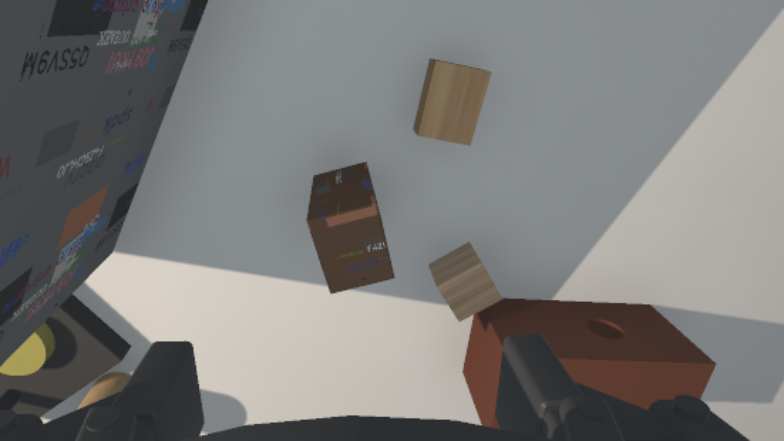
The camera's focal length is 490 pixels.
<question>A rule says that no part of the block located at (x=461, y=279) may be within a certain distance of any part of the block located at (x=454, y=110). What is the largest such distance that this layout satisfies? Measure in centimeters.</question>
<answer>6.5</answer>
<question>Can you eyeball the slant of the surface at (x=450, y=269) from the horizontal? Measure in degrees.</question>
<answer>89</answer>
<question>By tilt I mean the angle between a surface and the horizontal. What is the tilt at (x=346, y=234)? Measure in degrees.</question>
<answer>0</answer>
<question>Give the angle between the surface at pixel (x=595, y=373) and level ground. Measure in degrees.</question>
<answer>0</answer>
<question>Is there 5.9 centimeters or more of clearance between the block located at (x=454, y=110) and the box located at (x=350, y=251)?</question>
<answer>No.</answer>
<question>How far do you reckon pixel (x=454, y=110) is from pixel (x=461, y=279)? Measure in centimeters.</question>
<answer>9.5</answer>
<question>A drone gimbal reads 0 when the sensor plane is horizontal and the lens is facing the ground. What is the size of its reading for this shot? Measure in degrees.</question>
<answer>22</answer>
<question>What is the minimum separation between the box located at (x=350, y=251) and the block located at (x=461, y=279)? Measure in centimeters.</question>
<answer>4.2</answer>
